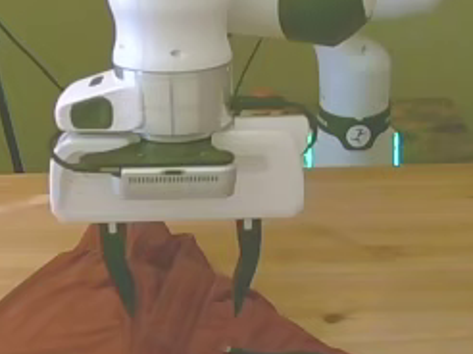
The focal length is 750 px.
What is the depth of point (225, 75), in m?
0.548
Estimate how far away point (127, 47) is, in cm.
52.7
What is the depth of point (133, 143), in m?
0.565
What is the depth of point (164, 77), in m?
0.522
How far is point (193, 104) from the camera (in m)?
0.534
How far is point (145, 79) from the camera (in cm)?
52.6
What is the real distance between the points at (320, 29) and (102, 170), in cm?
19.5
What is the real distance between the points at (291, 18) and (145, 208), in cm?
18.3
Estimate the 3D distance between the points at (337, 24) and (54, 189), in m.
0.247
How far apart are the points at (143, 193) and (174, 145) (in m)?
0.053
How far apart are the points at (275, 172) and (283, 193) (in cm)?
1.9
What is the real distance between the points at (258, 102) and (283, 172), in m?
0.057
